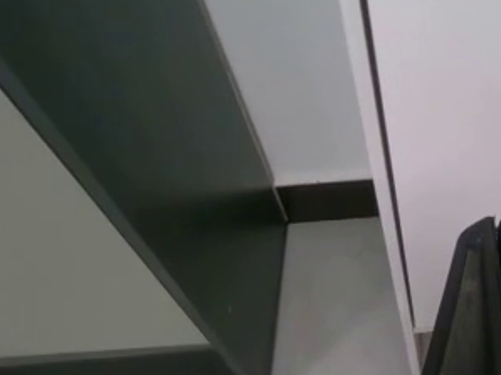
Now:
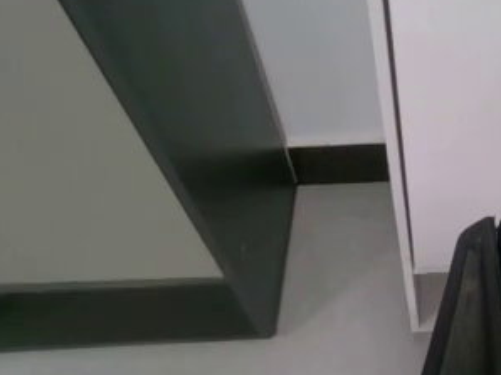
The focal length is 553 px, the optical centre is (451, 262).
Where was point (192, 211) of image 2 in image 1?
[171, 281]
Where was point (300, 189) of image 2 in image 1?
[291, 227]
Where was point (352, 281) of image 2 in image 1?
[348, 329]
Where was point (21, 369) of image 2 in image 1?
out of view
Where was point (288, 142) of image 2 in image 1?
[275, 180]
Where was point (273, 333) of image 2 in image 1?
out of view
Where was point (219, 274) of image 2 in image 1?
[204, 340]
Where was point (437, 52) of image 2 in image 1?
[437, 117]
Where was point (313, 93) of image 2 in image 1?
[301, 130]
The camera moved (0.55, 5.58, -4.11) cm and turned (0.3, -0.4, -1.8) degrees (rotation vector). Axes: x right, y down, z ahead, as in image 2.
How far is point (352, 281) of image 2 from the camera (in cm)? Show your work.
Match in image 1: (348, 329)
Lens distortion: small
Without the rotation = (348, 329) rotated by (-0.3, 0.4, 1.8) degrees = (350, 329)
Parallax in y = 329 - 281 = 48 px
Pixels from centre = 329 - 262 = 67 px
Depth = (focal length * move down - pixels from centre * move ahead) / parallax = (553 * 5.58 - 67 * (-4.11)) / 48 = (3085.74 - (-275.37)) / 48 = 3361.11 / 48 = 70.0 cm
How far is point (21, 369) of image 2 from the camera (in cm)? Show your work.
Match in image 1: out of view, so can't triangulate
Depth: about 64.3 cm
